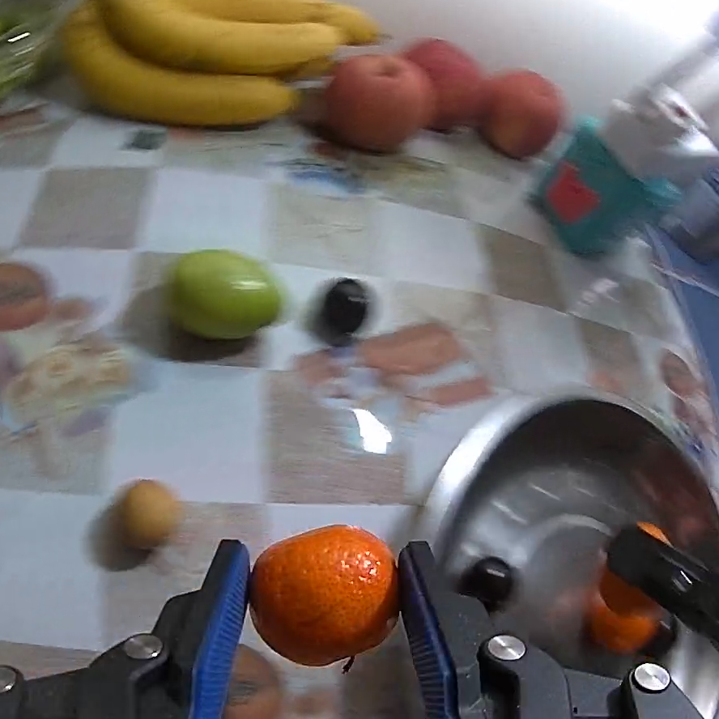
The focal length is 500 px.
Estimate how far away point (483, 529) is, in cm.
22.5
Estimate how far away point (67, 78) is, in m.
0.272
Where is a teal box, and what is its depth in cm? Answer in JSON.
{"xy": [593, 197], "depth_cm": 29.0}
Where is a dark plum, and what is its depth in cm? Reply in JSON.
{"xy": [346, 311], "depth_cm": 22.8}
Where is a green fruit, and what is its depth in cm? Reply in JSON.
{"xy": [224, 295], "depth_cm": 19.9}
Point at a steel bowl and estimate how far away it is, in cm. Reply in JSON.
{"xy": [544, 432], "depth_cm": 23.4}
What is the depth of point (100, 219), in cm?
23.1
